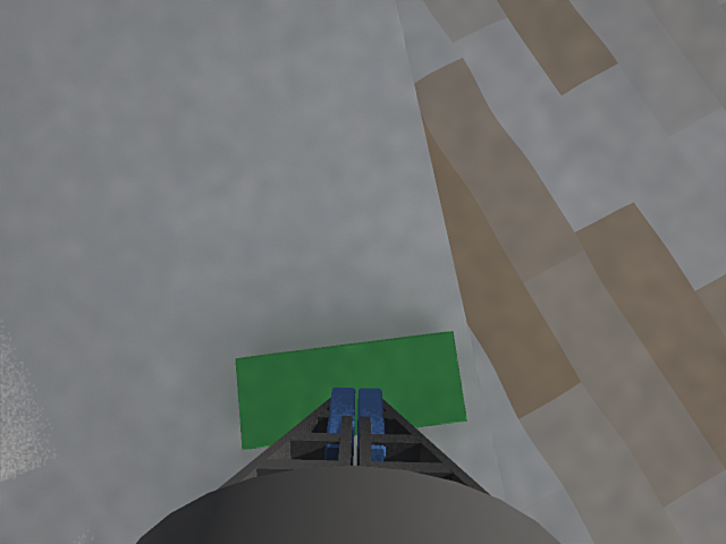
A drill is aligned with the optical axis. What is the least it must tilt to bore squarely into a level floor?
About 9 degrees
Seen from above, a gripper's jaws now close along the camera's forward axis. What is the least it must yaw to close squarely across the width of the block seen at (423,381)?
About 7 degrees
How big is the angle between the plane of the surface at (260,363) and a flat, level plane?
About 1 degree
